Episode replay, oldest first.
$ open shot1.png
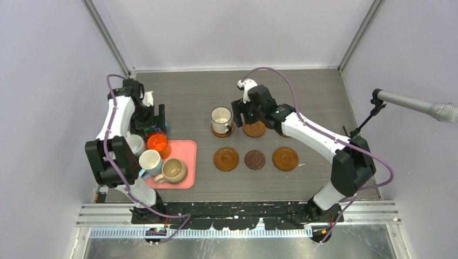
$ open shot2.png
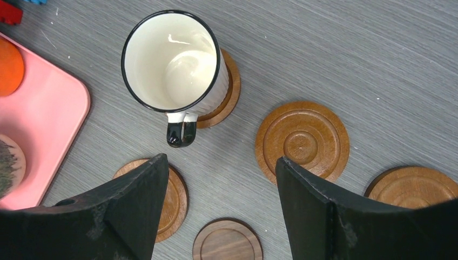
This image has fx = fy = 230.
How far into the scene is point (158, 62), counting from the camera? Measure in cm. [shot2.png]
about 26.1 cm
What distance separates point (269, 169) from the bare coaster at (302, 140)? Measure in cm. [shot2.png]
about 5.3 cm
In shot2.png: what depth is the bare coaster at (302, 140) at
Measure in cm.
about 28.1 cm
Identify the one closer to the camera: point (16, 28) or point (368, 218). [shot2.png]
point (368, 218)
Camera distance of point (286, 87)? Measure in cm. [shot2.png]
about 29.0 cm
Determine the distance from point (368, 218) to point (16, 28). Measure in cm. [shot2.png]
about 47.1 cm
